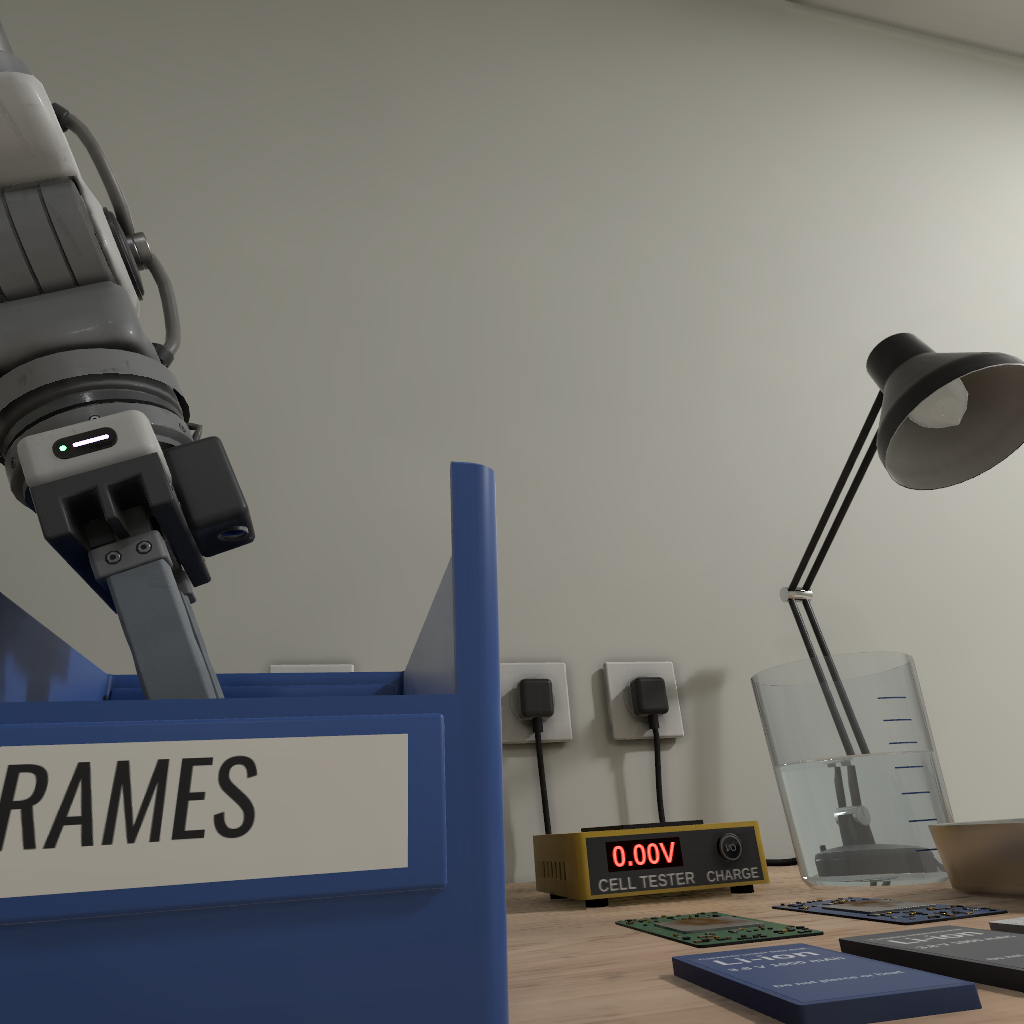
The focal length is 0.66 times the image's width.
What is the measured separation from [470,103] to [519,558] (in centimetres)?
82.0

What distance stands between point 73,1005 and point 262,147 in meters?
1.13

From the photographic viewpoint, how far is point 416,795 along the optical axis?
0.14m

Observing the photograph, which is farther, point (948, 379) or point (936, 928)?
point (948, 379)

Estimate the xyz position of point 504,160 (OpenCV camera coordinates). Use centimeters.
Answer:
(-1.2, -57.0, 112.2)

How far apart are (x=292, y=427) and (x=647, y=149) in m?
0.83

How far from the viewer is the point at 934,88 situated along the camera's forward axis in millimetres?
1558

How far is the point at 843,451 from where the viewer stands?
1.02 m

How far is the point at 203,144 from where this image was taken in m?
0.99

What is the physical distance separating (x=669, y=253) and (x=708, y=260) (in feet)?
0.23

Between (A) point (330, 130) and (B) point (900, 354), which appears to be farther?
(A) point (330, 130)

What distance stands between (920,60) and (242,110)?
152.6cm

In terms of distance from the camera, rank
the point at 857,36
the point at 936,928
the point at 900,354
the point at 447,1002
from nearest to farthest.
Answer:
the point at 447,1002 → the point at 936,928 → the point at 900,354 → the point at 857,36

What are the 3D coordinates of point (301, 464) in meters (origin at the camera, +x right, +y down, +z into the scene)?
(-0.247, -0.056, 0.812)

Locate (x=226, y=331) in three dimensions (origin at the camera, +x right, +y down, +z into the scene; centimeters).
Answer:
(-35.7, -22.6, 86.6)

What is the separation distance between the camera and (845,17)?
63.23 inches

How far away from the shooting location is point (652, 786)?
745 millimetres

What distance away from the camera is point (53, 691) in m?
0.27

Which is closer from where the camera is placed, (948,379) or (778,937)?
(778,937)

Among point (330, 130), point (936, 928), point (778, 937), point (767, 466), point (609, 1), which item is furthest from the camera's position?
point (609, 1)

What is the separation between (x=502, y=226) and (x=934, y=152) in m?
1.02

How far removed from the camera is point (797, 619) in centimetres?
78.1

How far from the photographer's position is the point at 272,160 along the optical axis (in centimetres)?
100.7
